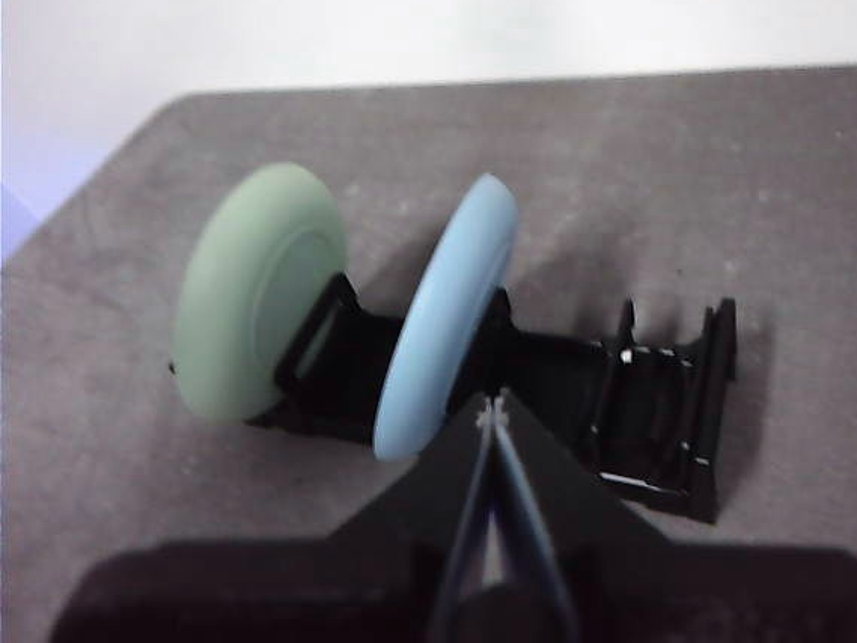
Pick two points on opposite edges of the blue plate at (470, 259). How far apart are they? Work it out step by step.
Physical size ≈ 18.1 cm
Edges: (387, 458), (502, 184)
Size in pixels = √((502 − 387)² + (458 − 184)²) = 297 px
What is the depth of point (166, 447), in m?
0.573
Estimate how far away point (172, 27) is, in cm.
94.8
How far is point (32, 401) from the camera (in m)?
0.652
